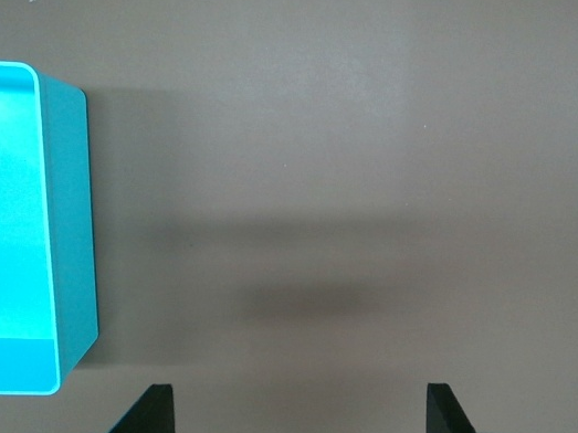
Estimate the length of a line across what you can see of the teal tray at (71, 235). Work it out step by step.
True span ≈ 31.9 cm
Edges: (34, 70), (34, 394)
Apparent span = 394 - 70 = 324 px
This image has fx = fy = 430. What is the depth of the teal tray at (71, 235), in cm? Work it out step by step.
Distance = focal length × true span / apparent span = 430 × 31.9 / 324 = 42.3 cm
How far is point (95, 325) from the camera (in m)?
0.513
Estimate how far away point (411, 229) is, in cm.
51.4
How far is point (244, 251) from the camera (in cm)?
51.0
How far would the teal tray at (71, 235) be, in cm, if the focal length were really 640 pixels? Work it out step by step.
Distance = focal length × true span / apparent span = 640 × 31.9 / 324 = 63.0 cm
